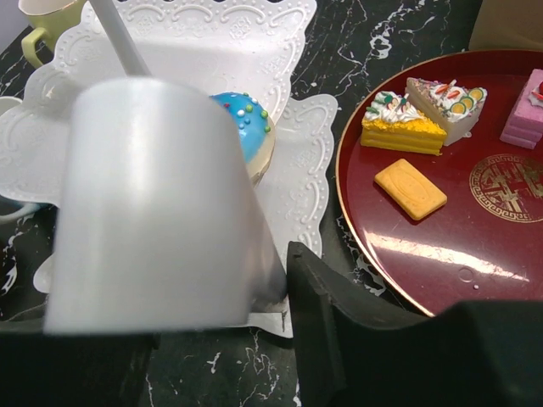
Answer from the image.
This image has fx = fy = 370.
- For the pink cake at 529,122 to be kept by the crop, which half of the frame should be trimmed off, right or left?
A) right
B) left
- B) left
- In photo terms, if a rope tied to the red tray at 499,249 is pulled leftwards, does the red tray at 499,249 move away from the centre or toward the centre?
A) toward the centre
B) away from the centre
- A) toward the centre
